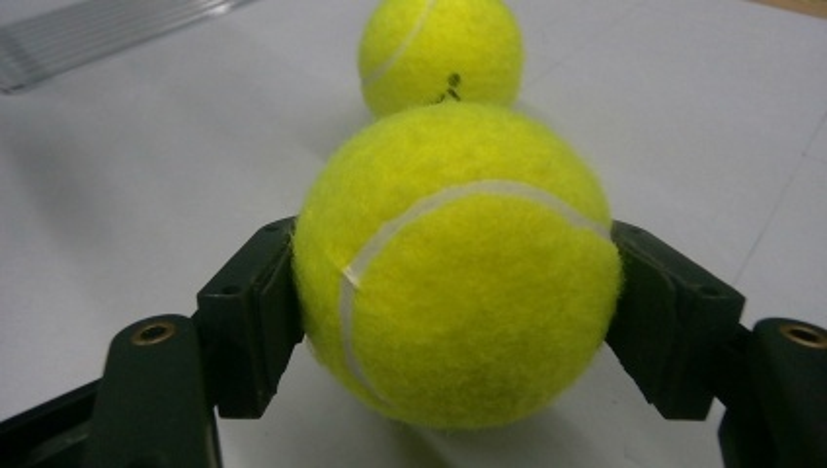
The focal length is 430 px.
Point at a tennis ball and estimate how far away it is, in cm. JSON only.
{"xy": [439, 47], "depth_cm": 14.3}
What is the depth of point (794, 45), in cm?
24.4
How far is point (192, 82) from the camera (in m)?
0.232
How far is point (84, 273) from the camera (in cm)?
15.0
